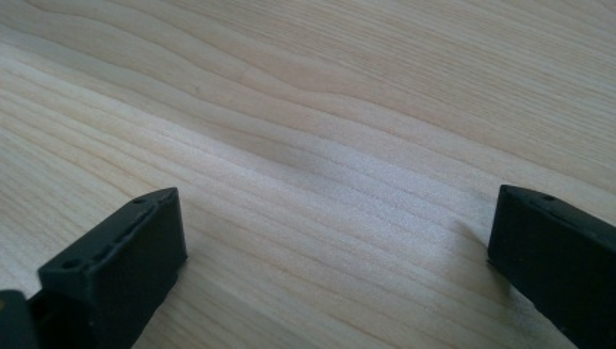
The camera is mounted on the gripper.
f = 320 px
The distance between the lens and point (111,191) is 0.106 meters.
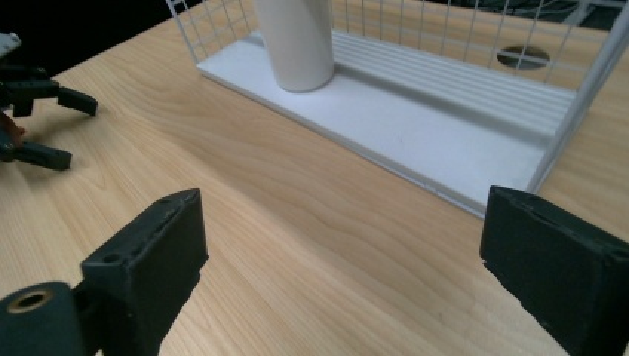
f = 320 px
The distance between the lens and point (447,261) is 0.213 meters.
